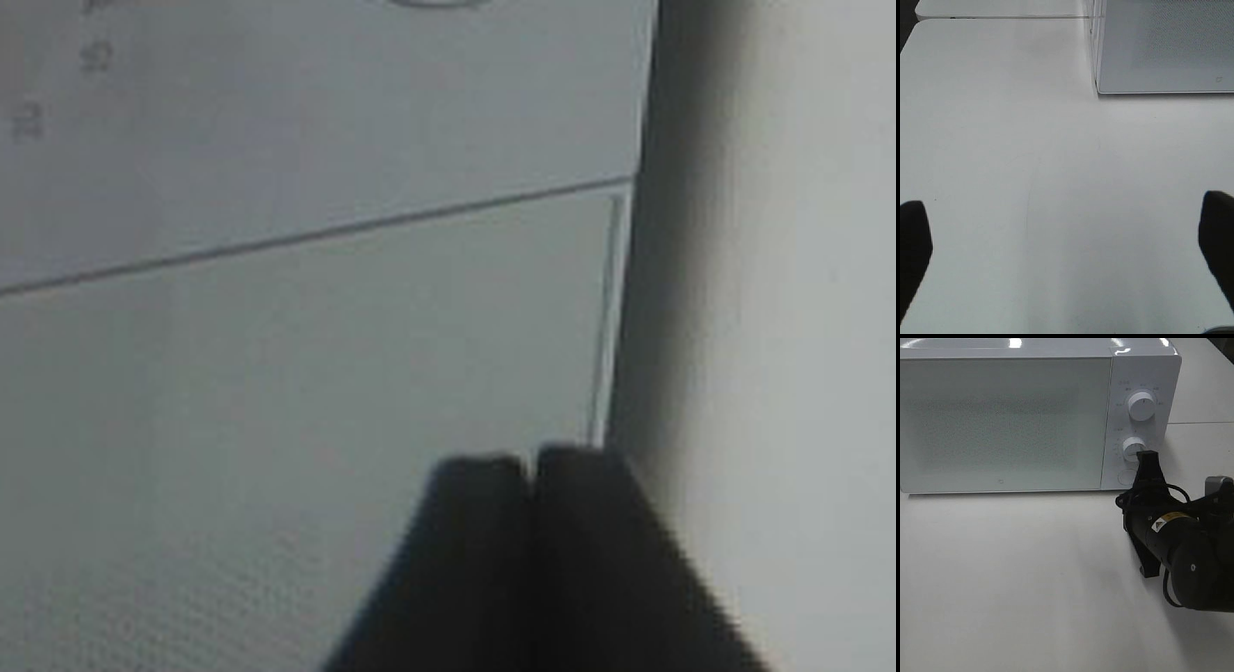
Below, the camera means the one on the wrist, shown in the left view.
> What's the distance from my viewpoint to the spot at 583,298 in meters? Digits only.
0.231
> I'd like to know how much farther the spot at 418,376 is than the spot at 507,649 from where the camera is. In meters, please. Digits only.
0.132
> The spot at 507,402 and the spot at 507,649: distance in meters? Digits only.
0.140
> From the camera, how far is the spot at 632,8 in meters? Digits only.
0.214
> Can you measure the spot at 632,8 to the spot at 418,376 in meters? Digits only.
0.046
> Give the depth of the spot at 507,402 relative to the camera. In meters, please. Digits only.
0.234
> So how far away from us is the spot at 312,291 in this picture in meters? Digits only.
0.213
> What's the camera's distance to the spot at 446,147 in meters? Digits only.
0.212
